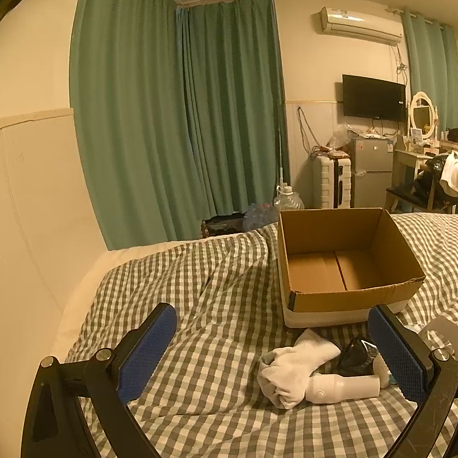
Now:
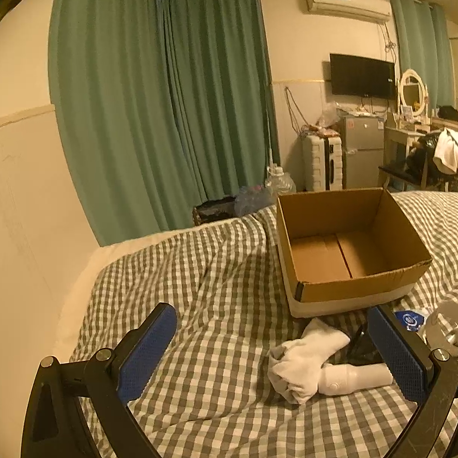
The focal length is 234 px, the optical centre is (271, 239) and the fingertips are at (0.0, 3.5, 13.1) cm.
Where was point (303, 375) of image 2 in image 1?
[291, 381]
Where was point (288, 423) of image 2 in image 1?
[272, 425]
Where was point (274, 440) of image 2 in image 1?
[256, 438]
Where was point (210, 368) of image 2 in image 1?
[203, 367]
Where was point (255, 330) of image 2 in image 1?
[249, 337]
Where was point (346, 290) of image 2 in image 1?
[338, 302]
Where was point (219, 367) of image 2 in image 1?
[212, 367]
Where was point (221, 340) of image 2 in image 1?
[216, 343]
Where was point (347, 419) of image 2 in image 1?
[329, 425]
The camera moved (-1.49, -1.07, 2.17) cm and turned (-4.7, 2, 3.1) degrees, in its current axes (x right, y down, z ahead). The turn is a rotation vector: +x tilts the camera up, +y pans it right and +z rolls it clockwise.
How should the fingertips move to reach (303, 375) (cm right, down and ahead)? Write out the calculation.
Same point in image 1: (291, 381)
Lens distortion: noticeable, but triangulation still works here
With the camera's turn undone = (291, 381) rotated by (4.7, -2, -3.1) degrees = (289, 355)
Disparity in y = 355 - 375 = -20 px
Pixels from centre = 355 - 239 = 116 px
Depth = (focal length · move down - pixels from centre · move ahead) / disparity = (234 · (-1.07) - 116 · 2.17) / (-20) = (-250.38 - 251.72) / (-20) = -502.1 / (-20) = 25.1 cm
Right of the camera ≈ 4.0 cm
Down from the camera ≈ 16.8 cm
Offset = (right, down, depth) - fingertips = (4.0, 16.8, 25.1) - (0.0, 3.5, 13.1) = (4.0, 13.3, 12.0) cm
Between the fingers? no
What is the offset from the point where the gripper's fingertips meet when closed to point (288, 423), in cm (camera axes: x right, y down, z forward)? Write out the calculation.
Same point in image 1: (272, 425)
Lens distortion: noticeable, but triangulation still works here
With the camera's turn undone = (272, 425) rotated by (4.7, -2, -3.1) degrees = (273, 395)
Disparity in y = 395 - 423 = -28 px
Pixels from centre = 395 - 239 = 156 px
Depth = (focal length · move down - pixels from centre · move ahead) / disparity = (234 · (-1.07) - 156 · 2.17) / (-28) = (-250.38 - 338.52) / (-28) = -588.9 / (-28) = 21.0 cm
Right of the camera ≈ 2.0 cm
Down from the camera ≈ 21.5 cm
Offset = (right, down, depth) - fingertips = (2.0, 21.5, 21.0) - (0.0, 3.5, 13.1) = (2.0, 18.0, 7.9) cm
Between the fingers? no
